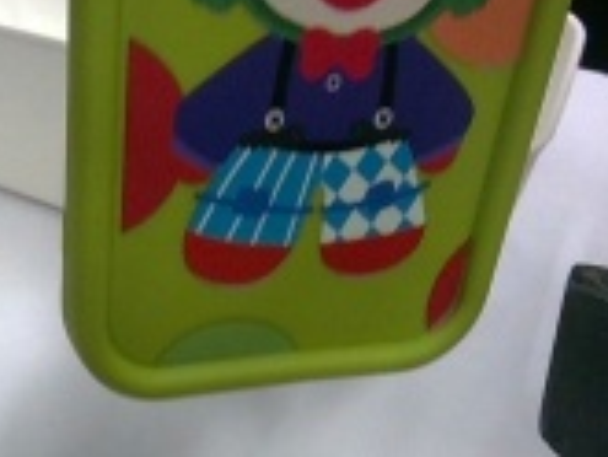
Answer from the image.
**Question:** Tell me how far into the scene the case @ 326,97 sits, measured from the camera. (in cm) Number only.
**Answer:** 11.9

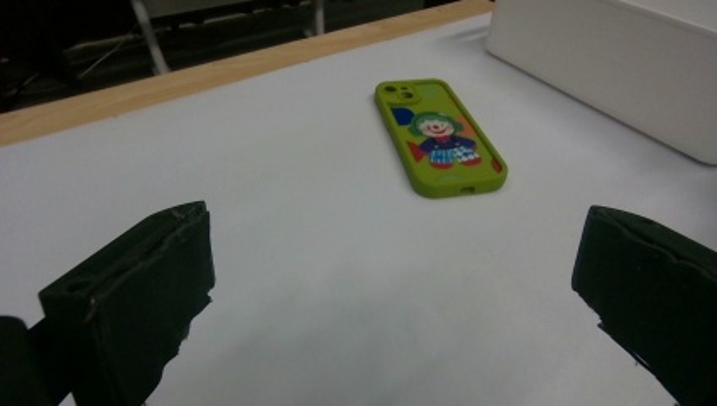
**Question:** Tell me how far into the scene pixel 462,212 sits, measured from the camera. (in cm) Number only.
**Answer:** 26.6

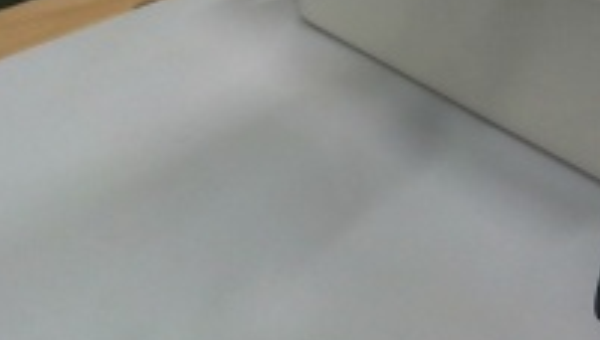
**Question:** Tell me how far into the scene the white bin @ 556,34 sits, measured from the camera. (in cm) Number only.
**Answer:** 33.2

